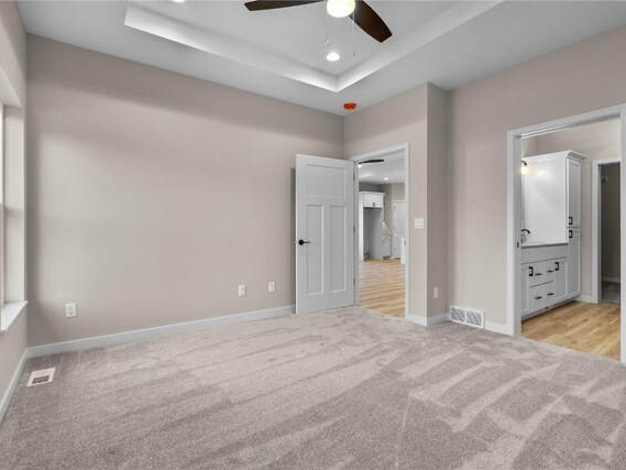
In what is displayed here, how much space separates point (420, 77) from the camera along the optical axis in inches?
144

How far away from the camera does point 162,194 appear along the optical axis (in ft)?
11.3

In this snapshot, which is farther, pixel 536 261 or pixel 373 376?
pixel 536 261

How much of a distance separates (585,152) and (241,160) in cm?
491

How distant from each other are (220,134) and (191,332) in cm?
215

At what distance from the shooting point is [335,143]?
483 centimetres

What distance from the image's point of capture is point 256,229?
4071 millimetres

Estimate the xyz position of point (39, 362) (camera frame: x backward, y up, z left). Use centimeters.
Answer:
(-270, -102, 218)

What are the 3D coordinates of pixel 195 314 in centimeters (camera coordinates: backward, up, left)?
(-362, -84, 125)

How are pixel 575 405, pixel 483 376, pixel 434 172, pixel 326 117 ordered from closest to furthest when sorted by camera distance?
1. pixel 575 405
2. pixel 483 376
3. pixel 434 172
4. pixel 326 117

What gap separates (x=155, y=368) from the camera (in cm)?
262

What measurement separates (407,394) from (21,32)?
389cm

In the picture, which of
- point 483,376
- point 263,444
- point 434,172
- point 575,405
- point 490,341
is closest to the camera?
point 263,444

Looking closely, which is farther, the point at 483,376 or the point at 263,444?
the point at 483,376

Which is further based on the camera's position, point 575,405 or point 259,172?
point 259,172

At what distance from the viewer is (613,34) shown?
2786 millimetres

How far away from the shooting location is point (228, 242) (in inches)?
152

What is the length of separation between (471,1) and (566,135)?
3597 millimetres

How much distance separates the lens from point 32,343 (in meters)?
2.81

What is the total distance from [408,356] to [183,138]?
3027 millimetres

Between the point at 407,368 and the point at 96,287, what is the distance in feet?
9.09

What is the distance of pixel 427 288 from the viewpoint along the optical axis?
3808mm

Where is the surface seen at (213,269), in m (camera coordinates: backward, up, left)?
(-3.75, -0.37, 1.09)
